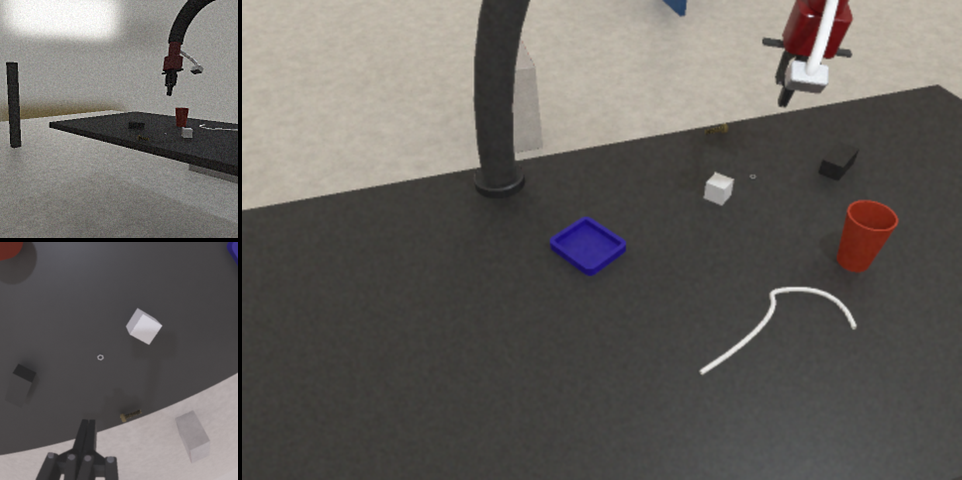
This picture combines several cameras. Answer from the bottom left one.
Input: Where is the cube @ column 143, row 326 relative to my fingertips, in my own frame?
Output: It's 0.061 m right, 0.065 m up and 0.127 m forward.
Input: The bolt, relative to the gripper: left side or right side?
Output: Easy: right.
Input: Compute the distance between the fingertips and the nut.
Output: The nut is 0.162 m away.
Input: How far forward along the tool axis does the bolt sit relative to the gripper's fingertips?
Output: The bolt is 0.184 m ahead.
